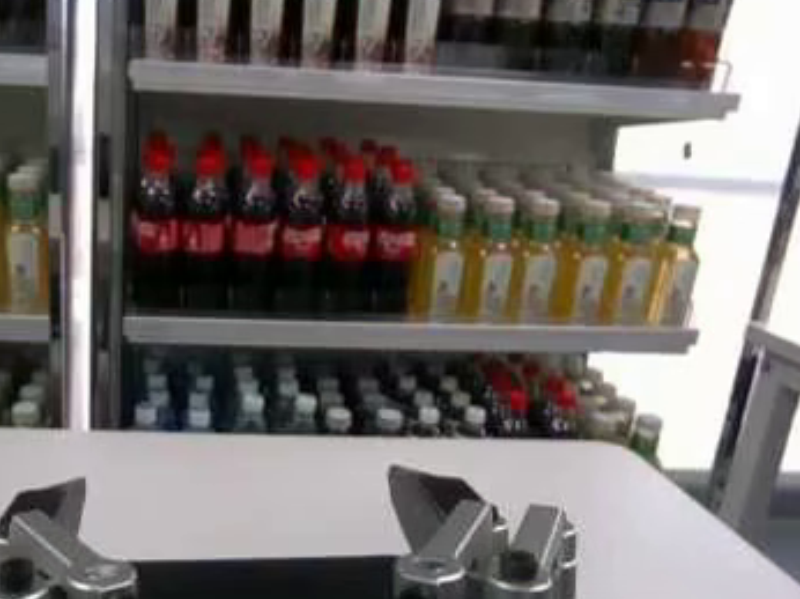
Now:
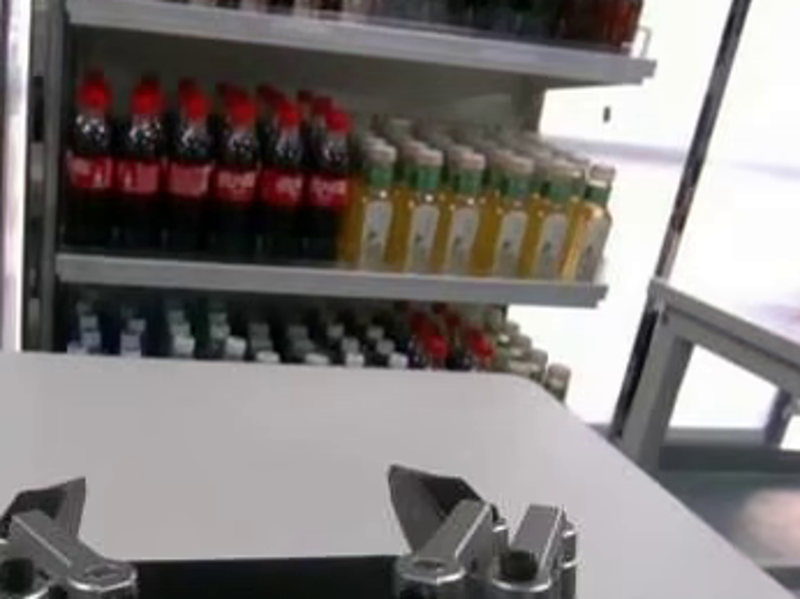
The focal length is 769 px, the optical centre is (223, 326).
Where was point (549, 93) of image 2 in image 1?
[622, 132]
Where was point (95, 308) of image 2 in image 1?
[164, 367]
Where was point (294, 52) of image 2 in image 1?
[356, 105]
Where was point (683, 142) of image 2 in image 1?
[776, 175]
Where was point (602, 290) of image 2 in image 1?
[692, 334]
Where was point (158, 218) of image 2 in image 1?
[224, 277]
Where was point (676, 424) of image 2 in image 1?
[787, 470]
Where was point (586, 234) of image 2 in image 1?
[671, 277]
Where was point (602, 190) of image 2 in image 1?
[687, 230]
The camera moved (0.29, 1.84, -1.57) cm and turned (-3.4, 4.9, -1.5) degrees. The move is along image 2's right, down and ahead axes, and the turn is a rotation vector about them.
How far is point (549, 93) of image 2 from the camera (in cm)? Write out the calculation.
Match in image 1: (622, 132)
Lens distortion: small
Without the rotation = (622, 132) rotated by (3.4, -4.9, 1.5) degrees = (553, 101)
Shift in y = 101 − 93 = 8 px, too small to triangulate
Estimated depth ≈ 147.7 cm
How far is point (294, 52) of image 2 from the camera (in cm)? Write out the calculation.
Match in image 1: (356, 105)
Lens distortion: small
Without the rotation = (356, 105) rotated by (3.4, -4.9, 1.5) degrees = (297, 60)
Shift in y = 60 − 52 = 8 px, too small to triangulate
Estimated depth ≈ 137.9 cm
